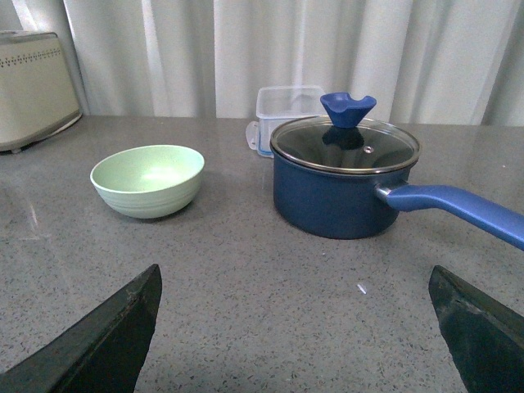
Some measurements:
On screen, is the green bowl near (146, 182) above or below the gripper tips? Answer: In the 2D image, the green bowl near (146, 182) is above the gripper tips.
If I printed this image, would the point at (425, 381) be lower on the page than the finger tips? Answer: Yes.
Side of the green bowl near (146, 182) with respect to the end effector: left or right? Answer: Left, I think.
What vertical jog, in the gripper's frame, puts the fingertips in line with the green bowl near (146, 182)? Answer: Go 0.133 m down.
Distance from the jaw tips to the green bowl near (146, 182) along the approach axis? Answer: 0.324 m from the fingertips.
